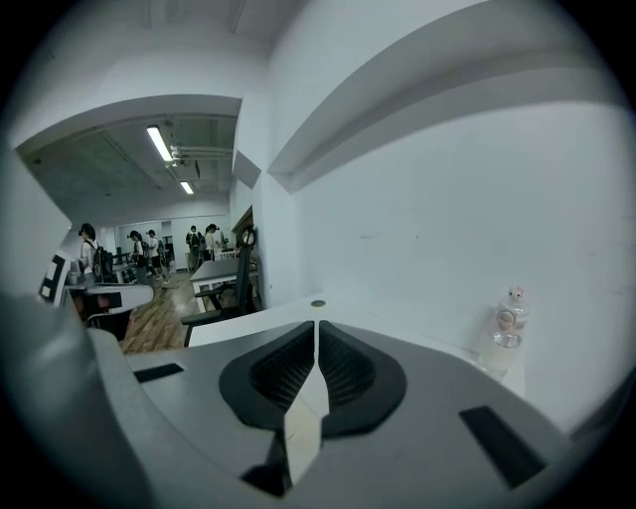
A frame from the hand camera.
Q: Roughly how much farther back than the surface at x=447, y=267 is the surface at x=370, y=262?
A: 0.193 metres
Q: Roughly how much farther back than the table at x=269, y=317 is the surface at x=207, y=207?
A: 3.685 metres
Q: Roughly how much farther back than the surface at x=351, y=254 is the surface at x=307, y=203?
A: 0.201 metres
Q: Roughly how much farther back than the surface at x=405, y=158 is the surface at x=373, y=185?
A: 0.100 metres
